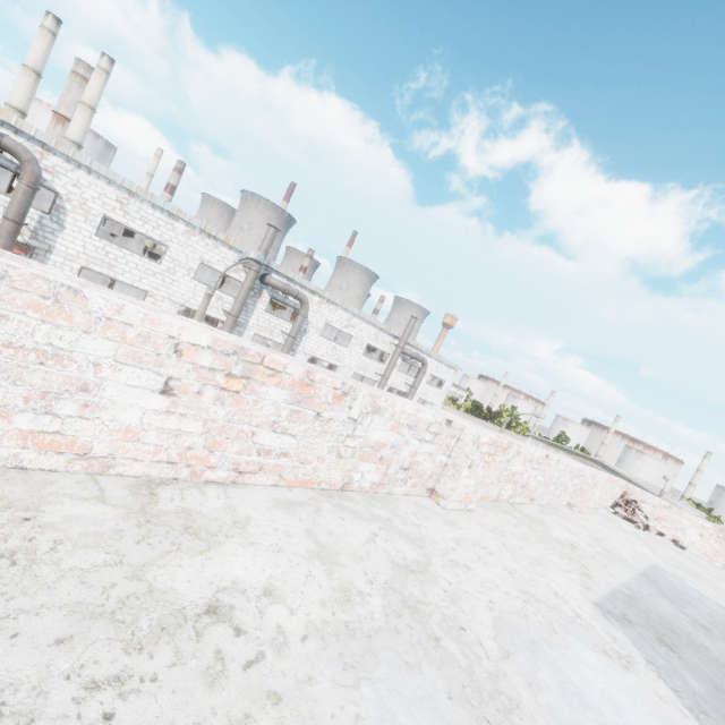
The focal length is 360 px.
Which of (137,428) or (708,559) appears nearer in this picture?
(137,428)

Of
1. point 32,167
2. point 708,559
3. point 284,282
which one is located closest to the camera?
point 708,559

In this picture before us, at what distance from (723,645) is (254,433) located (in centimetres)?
478

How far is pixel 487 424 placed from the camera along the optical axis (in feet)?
228

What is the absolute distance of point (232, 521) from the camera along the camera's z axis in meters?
1.82

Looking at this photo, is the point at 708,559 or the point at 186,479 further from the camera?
the point at 708,559

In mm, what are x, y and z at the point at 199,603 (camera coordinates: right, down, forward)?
(-582, 863, 1299)

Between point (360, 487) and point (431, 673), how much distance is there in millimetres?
1474

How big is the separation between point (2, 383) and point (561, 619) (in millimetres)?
3336

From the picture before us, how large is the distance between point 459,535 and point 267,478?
1.72 metres

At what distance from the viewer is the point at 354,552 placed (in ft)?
6.75

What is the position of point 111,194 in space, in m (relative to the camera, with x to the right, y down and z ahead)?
(-11.37, -7.62, 16.42)

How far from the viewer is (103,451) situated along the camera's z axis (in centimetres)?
168

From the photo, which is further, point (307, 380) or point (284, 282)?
point (284, 282)

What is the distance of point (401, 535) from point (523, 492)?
3340 mm

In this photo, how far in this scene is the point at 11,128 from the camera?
14.0 meters

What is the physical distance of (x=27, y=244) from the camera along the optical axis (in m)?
15.3

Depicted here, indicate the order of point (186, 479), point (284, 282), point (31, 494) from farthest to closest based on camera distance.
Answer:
1. point (284, 282)
2. point (186, 479)
3. point (31, 494)

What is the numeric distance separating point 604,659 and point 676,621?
2.09 metres

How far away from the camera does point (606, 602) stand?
309 cm

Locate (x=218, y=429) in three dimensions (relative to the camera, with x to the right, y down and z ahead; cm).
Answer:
(-79, 37, 199)

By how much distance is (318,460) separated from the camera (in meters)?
2.52

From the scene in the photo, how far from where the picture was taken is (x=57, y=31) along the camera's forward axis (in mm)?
54156
